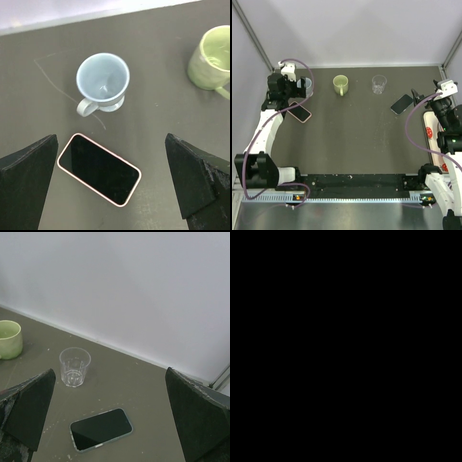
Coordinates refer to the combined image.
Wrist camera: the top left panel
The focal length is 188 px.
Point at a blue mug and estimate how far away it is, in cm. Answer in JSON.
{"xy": [102, 81], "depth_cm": 36.9}
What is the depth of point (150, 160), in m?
0.35
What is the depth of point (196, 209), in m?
0.10
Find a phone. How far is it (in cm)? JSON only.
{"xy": [97, 167], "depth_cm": 34.8}
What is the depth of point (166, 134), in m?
0.36
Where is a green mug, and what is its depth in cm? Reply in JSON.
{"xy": [221, 55], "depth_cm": 35.2}
